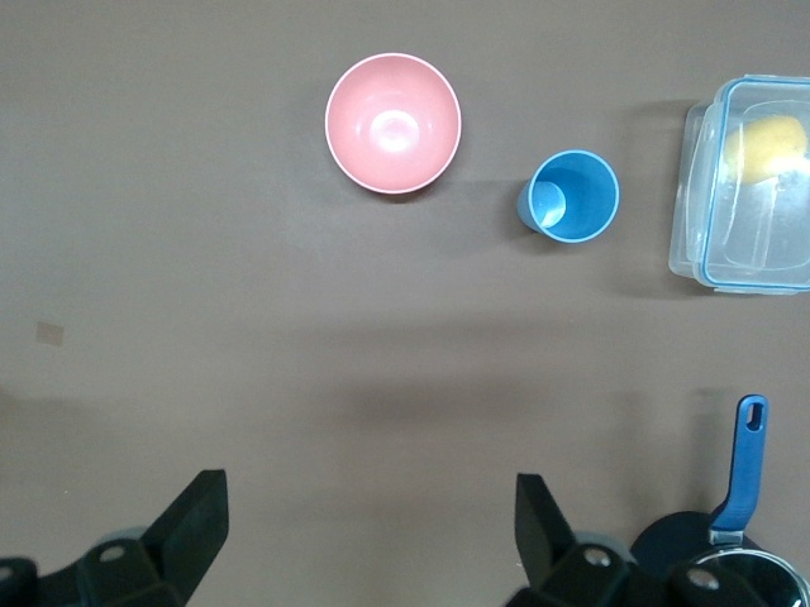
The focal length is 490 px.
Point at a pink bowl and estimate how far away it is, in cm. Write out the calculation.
Pixel: (392, 108)
Edges: (392, 53), (392, 192)
Span in the image = 192 - 53 = 139 px
Physical span ~ 13.5 cm
Depth = focal length * physical span / span in the image = 490 * 13.5 / 139 = 47.6 cm
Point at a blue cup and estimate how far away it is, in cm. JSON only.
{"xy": [570, 201], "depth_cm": 53.4}
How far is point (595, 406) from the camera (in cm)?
58.0
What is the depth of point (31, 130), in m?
0.531
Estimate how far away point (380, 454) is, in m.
0.583
